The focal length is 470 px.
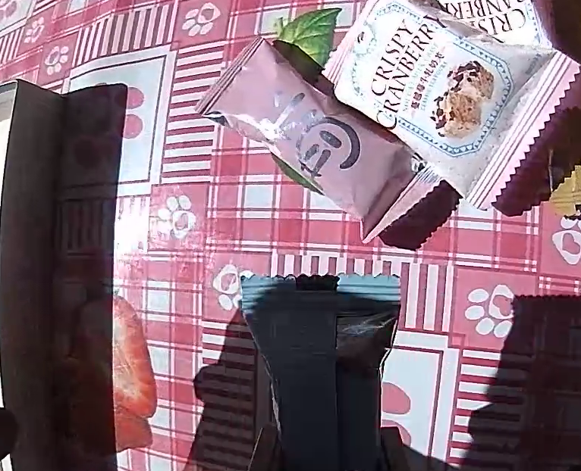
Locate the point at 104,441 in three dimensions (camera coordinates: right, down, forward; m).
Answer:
(-0.125, 0.129, 0.268)

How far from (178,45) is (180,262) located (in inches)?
5.43

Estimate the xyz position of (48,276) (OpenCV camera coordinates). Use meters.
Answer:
(-0.165, 0.022, 0.289)

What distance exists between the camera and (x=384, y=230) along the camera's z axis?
0.21 m

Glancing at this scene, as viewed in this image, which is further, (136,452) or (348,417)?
(136,452)

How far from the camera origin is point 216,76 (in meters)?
0.26

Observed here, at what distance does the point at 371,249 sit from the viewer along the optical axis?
0.22 m

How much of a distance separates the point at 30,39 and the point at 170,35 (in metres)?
0.16

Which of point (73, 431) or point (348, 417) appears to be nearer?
point (348, 417)

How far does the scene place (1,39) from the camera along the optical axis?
0.36 metres

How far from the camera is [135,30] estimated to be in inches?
11.46

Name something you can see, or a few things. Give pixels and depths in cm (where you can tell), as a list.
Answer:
- box (22, 288): 26.6 cm
- dark blue snack packet (321, 380): 9.7 cm
- pink packet (325, 145)

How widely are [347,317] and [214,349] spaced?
0.522ft

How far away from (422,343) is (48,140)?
0.882 ft

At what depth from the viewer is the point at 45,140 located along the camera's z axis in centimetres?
28.7

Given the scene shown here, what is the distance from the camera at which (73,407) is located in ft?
0.91

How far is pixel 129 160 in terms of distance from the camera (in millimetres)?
278
